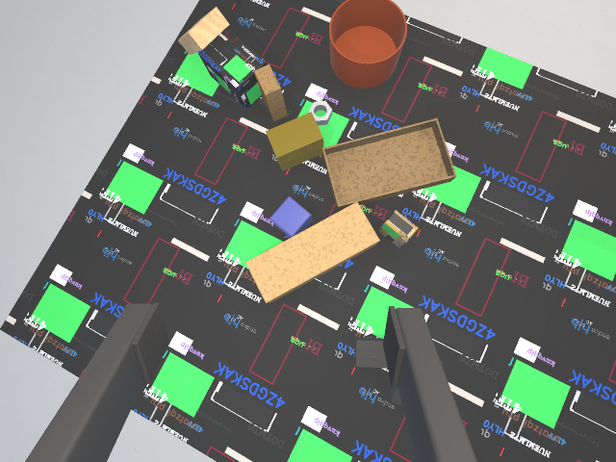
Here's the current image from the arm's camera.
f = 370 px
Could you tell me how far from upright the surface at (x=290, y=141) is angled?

~90 deg

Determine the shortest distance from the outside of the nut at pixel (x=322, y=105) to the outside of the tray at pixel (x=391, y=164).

~3.7 cm

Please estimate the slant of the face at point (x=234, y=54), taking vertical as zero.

~90 deg

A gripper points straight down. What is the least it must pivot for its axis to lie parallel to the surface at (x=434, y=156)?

~89 deg

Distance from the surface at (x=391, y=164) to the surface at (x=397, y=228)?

~10.3 cm

